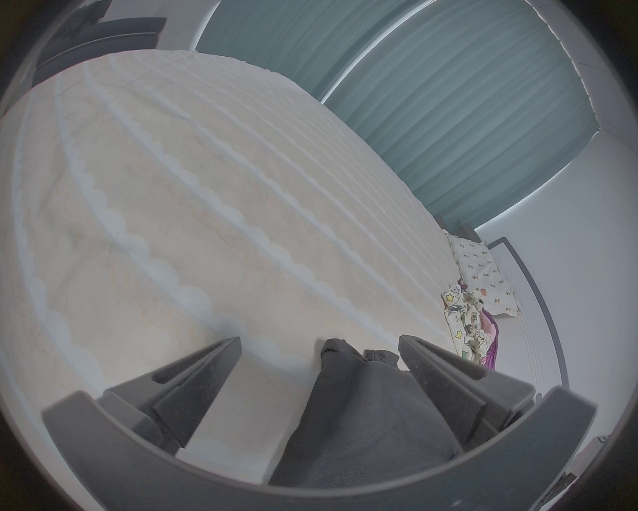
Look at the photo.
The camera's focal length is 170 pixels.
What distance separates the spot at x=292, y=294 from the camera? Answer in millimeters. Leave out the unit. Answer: 144
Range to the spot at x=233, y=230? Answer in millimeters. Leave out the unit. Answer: 136
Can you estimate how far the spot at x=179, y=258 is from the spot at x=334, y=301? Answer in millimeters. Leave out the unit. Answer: 138
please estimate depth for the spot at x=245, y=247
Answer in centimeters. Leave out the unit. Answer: 13.6
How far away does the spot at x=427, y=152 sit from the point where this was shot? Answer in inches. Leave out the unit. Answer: 43.2
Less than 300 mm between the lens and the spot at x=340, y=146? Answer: No
